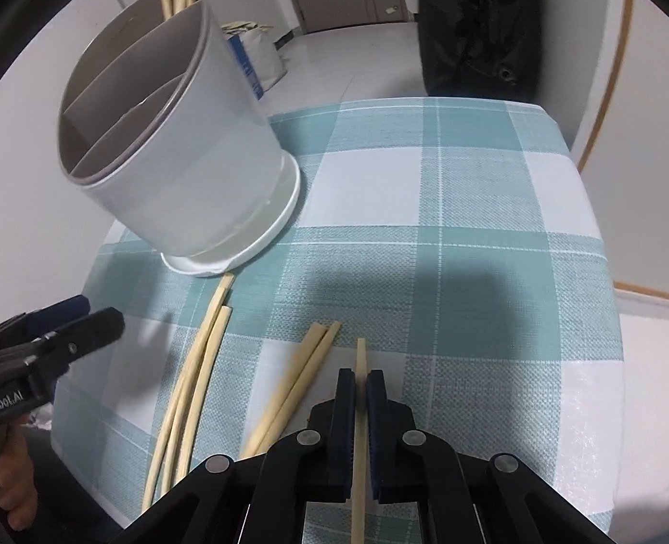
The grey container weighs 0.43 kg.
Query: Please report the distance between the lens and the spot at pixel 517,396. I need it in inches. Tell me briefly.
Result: The estimated depth of the spot at pixel 517,396 from the camera is 4.0 inches.
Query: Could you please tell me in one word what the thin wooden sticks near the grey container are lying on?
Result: Tablecloth
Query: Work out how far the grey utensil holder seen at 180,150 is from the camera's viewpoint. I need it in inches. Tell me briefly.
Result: The distance between the lens and the grey utensil holder seen at 180,150 is 4.4 inches.
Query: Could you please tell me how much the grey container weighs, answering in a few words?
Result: 0.43 kg
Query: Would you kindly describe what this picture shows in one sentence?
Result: A black robotic gripper is held over a table with a teal and white checked cloth, where several thin wooden sticks lie near a grey divided container.
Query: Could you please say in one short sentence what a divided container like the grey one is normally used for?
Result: It is used for holding and organising utensils or similar items.
